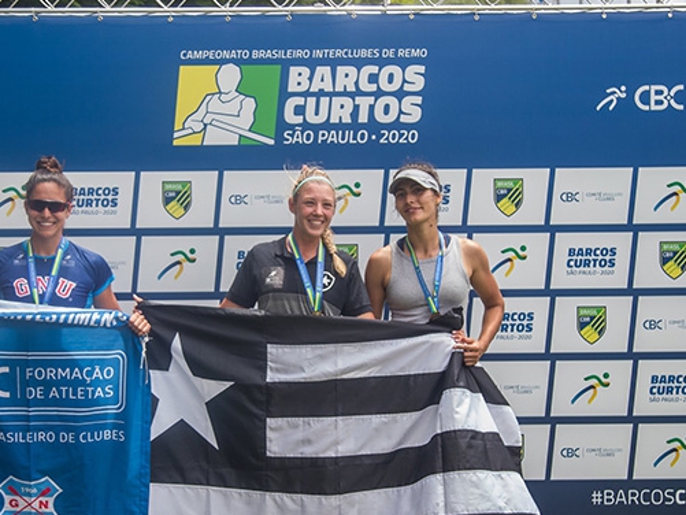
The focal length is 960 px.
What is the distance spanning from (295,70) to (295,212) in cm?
101

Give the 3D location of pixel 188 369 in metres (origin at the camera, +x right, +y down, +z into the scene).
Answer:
(-0.65, 0.47, 4.01)

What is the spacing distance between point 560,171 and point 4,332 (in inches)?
108

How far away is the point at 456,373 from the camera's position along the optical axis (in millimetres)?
4009

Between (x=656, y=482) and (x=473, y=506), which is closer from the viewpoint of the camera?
(x=473, y=506)

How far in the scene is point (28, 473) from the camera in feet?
12.6

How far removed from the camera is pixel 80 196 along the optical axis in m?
4.74

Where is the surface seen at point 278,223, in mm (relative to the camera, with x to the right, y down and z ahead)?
(-321, -167, 4795)

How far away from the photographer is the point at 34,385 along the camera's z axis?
3.85 m

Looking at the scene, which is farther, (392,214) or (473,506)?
(392,214)

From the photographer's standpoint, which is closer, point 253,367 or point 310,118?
point 253,367

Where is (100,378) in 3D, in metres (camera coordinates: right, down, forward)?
(-0.99, 0.49, 3.86)

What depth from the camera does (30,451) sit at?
12.6 feet

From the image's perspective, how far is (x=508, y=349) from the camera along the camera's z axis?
485cm

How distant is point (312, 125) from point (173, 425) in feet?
5.50

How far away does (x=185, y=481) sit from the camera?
3.96m

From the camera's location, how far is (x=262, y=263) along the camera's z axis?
414 centimetres

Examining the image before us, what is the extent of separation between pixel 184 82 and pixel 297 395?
1.73m

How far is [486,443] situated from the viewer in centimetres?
395

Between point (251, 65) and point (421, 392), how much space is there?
73.0 inches

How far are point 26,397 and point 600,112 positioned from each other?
3023mm
